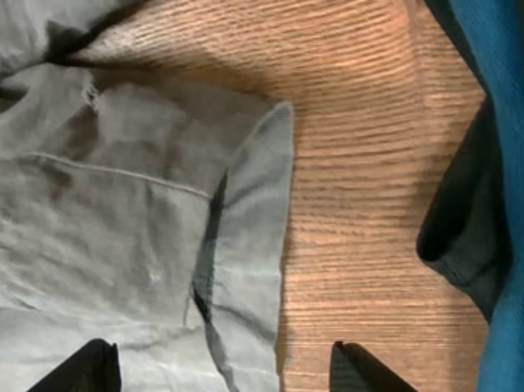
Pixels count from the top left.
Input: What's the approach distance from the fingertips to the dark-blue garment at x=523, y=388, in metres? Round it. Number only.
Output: 0.04
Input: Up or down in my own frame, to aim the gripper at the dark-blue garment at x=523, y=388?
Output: down
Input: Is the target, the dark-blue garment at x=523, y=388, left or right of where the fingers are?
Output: right
